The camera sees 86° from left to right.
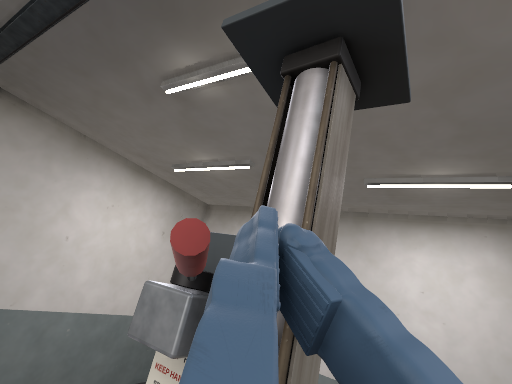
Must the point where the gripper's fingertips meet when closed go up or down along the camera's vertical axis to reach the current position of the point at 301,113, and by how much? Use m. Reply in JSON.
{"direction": "up", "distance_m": 0.095}

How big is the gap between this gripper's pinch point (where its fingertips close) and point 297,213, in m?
0.07

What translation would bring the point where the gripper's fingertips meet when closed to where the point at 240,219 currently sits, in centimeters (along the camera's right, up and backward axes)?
(-27.1, -44.2, -450.8)

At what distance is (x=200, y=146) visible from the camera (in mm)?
2916

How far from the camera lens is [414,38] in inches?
51.09

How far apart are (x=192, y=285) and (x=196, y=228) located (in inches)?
4.70

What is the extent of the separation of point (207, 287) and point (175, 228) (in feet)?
0.43

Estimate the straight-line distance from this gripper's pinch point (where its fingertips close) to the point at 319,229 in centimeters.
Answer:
7.3

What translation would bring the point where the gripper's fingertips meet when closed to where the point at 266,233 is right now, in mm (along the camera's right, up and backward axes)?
(-4, 6, 33)

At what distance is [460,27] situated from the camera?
3.953 ft

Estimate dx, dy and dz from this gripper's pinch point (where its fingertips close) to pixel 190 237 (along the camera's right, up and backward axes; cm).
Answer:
(-4.4, -0.2, -0.2)

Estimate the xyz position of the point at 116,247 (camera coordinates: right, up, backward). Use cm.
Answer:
(-187.3, -74.5, -369.7)

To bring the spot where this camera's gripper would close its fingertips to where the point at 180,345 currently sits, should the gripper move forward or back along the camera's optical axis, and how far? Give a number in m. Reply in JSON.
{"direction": "forward", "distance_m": 0.069}

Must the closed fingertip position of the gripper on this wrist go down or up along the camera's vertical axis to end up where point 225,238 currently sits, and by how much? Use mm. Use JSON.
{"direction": "down", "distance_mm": 29}

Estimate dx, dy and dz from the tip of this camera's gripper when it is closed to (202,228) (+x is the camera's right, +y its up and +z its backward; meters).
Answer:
(-0.038, 0.003, -0.006)

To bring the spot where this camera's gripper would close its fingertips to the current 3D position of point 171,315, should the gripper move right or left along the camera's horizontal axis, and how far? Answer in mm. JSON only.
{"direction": "left", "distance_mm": 79}

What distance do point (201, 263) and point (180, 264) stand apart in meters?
0.01

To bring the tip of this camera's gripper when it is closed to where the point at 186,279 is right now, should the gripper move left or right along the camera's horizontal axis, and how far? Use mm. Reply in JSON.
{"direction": "left", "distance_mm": 72}

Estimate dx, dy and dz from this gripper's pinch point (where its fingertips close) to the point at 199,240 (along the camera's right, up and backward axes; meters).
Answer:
(-0.039, -0.003, -0.003)

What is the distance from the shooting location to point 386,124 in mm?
1914
